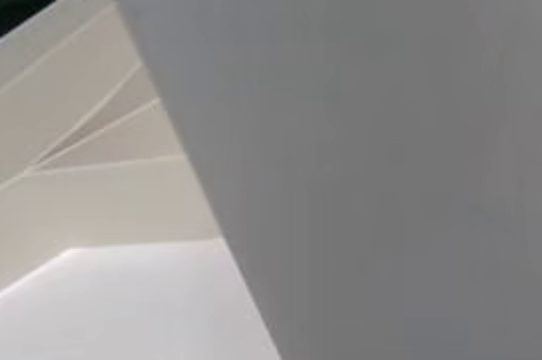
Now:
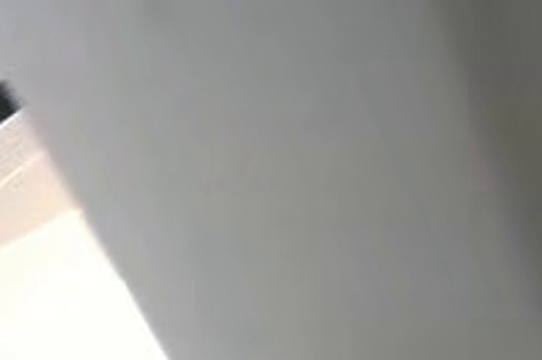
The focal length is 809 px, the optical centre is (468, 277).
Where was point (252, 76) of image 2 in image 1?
out of view
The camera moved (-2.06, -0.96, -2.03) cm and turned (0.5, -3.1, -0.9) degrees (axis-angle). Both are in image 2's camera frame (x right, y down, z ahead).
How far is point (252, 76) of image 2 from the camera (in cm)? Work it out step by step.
Match in image 1: out of view, so can't triangulate
Depth ≈ 6.1 cm
